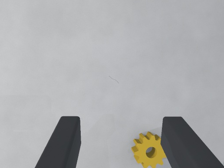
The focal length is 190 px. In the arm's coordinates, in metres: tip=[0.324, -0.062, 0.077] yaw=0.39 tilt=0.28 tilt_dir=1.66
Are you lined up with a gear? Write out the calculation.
Gear: pixel (151, 155)
Spot straight below the gripper: (107, 108)
Gap right in the image ~ 0.051 m
Gap up in the image ~ -0.055 m
Image right, in the arm's axes = (cos(yaw), sin(yaw)) = (cos(0.39), sin(0.39)) = (0.925, 0.380)
Image up, in the arm's axes = (-sin(yaw), cos(yaw)) = (-0.380, 0.925)
Move = gap right * image right + gap up * image up = 0.051 * (0.925, 0.380) + (-0.055) * (-0.380, 0.925) = (0.068, -0.031) m
Goal = tip + move = (0.324, -0.062) + (0.068, -0.031) = (0.392, -0.093) m
Distance to move = sqrt(0.068**2 + (-0.031)**2) = 0.075 m
Lined up (within 0.02 m)? 0.075 >= 0.02, so no
